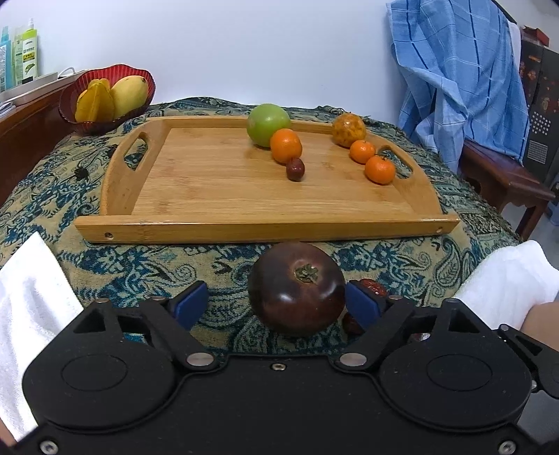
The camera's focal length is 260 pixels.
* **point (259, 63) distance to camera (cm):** 63.3
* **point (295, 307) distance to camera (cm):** 13.2
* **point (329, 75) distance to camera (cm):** 68.8
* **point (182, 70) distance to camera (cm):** 59.8
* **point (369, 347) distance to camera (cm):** 6.5
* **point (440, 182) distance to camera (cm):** 38.2
